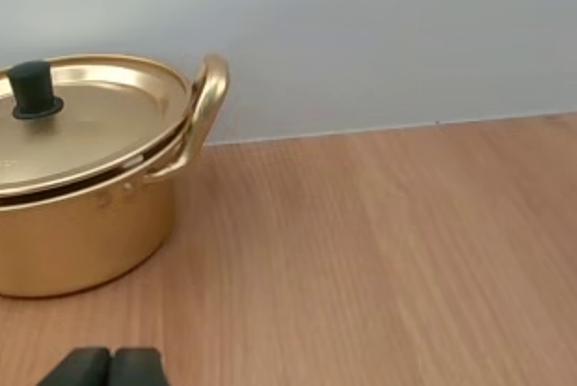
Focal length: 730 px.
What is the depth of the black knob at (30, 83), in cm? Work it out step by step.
Actual span ≈ 2.9 cm
Opposite edges: (26, 62), (39, 118)
Span in the image = sqrt((39 - 26)^2 + (118 - 62)^2) = 57 px
Depth = focal length * actual span / span in the image = 730 * 2.9 / 57 = 37.1 cm
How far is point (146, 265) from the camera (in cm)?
38.5
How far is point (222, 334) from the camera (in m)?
0.332
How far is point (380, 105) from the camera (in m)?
0.476
